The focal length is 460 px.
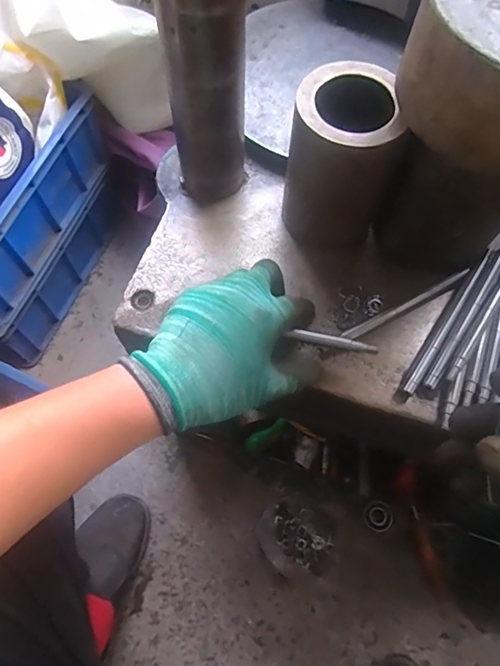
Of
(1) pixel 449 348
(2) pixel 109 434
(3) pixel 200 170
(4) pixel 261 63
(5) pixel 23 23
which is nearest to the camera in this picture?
(2) pixel 109 434

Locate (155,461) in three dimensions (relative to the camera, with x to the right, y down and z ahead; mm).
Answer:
(-162, 221, 798)

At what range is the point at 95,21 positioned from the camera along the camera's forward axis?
2.180 ft

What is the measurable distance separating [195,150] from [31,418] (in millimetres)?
270

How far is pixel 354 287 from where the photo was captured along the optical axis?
0.433 meters

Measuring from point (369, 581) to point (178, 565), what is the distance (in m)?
0.301

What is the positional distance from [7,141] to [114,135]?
0.179 meters

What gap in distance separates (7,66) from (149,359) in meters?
0.640

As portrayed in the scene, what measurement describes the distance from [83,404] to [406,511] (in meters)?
0.620

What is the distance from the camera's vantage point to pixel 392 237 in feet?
1.421

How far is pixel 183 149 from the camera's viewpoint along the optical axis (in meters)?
0.429

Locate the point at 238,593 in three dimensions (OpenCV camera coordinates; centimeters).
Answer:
(-1.8, 40.4, 72.0)

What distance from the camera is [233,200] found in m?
0.475

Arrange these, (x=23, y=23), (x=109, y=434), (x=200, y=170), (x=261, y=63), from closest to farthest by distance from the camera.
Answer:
(x=109, y=434)
(x=200, y=170)
(x=261, y=63)
(x=23, y=23)

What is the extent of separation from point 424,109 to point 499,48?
0.054 meters

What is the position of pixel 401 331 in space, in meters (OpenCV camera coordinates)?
(0.137, -0.001, 0.421)

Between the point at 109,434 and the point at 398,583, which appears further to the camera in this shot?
the point at 398,583

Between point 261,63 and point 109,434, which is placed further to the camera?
point 261,63

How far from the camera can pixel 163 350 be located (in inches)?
13.31

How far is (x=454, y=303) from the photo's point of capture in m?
0.420

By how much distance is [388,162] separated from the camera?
357mm

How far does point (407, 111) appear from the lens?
311 mm

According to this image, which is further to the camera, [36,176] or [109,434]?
[36,176]
